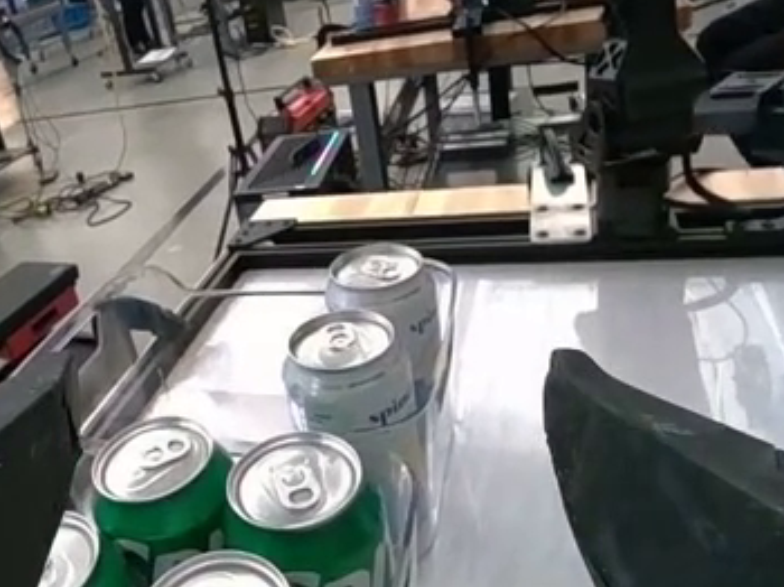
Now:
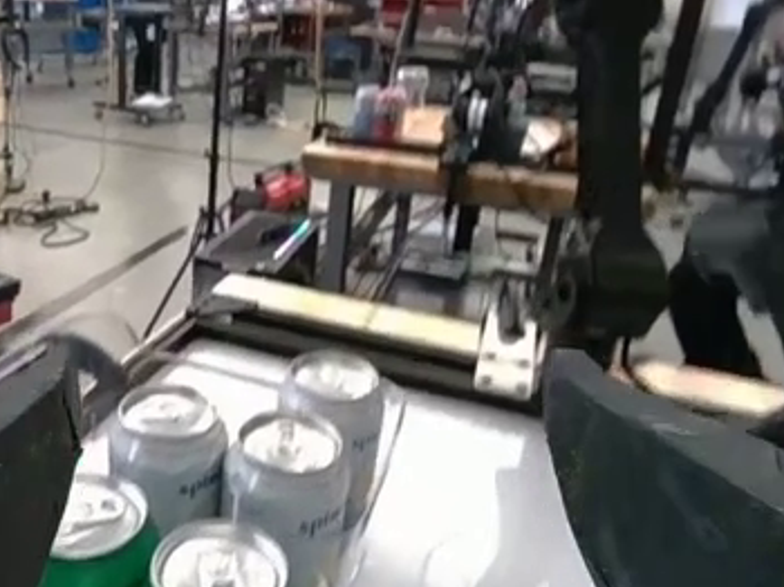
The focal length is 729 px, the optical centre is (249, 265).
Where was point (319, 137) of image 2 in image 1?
[325, 43]
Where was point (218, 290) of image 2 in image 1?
[255, 218]
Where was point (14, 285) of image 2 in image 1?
[72, 270]
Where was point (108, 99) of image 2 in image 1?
[114, 67]
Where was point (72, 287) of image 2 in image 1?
[128, 258]
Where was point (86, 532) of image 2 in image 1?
[158, 474]
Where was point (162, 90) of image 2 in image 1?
[164, 43]
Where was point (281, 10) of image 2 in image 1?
out of view
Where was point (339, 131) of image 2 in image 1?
[343, 30]
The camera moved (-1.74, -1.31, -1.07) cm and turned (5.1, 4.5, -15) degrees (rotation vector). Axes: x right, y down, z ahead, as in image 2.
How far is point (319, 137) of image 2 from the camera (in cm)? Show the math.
Same point in image 1: (325, 43)
Lens distortion: small
Without the rotation = (325, 43) rotated by (-5.1, -4.5, 15) degrees = (312, 132)
Shift in x = 312 - 319 = -7 px, too small to triangulate
Estimated depth ≈ 189.7 cm
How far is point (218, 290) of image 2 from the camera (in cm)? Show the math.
Same point in image 1: (255, 218)
Lens distortion: small
Without the rotation = (255, 218) rotated by (-5.1, -4.5, 15) degrees = (202, 278)
Shift in x = 202 - 218 = -16 px
Pixels from centre = 202 - 249 = -47 px
Depth = (focal length * move right - pixels from centre * move ahead) / shift = (729 * (-1.74) - (-47) * (-1.07)) / (-16) = (-1268.46 - 50.29) / (-16) = -1318.75 / (-16) = 82.4 cm
